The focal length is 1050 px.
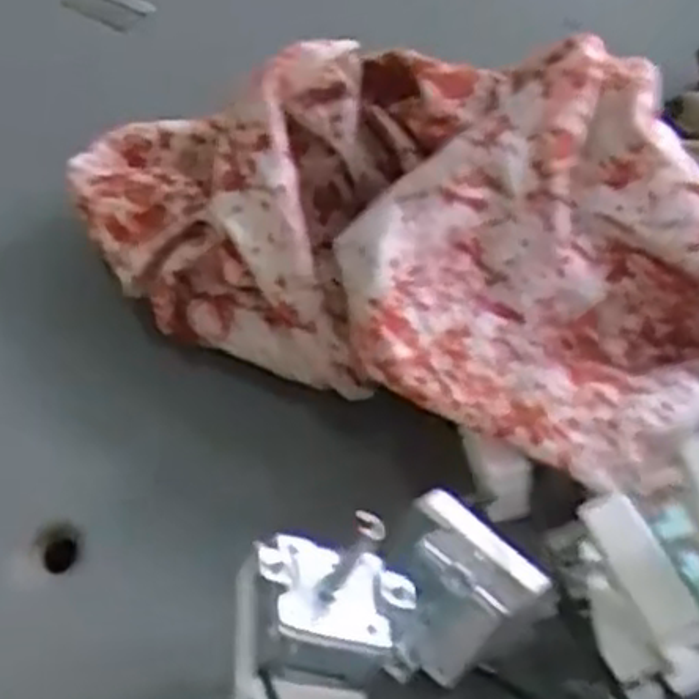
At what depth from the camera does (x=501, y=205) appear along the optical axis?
0.922 ft

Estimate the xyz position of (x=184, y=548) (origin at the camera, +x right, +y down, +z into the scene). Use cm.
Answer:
(-4.6, 5.6, 29.3)

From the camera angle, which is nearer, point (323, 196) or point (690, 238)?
point (690, 238)

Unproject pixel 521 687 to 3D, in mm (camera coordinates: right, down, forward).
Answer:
(42, 83, 260)

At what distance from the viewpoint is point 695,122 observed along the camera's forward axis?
382 mm

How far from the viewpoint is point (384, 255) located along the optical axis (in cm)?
28.1

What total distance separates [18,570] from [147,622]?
0.141 feet

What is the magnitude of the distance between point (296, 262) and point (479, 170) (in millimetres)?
61

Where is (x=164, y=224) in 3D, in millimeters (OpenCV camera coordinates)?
(-59, -40, 331)

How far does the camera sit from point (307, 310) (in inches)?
11.84

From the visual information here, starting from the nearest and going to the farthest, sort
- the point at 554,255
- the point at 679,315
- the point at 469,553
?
the point at 469,553 < the point at 554,255 < the point at 679,315

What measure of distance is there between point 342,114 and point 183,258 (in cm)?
6.7

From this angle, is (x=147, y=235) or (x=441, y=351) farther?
(x=147, y=235)

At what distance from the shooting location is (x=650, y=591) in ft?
0.71

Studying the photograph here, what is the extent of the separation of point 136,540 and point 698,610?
6.12 inches

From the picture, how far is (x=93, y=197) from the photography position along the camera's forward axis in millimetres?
333

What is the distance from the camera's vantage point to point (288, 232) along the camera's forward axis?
1.005 feet

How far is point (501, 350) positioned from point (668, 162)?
0.07 m

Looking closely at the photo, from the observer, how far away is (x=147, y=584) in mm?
286

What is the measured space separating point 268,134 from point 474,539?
13.1 centimetres

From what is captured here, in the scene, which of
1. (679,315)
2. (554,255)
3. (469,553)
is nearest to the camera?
(469,553)

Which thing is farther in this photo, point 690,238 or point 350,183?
point 350,183

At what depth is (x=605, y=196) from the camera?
0.922 ft
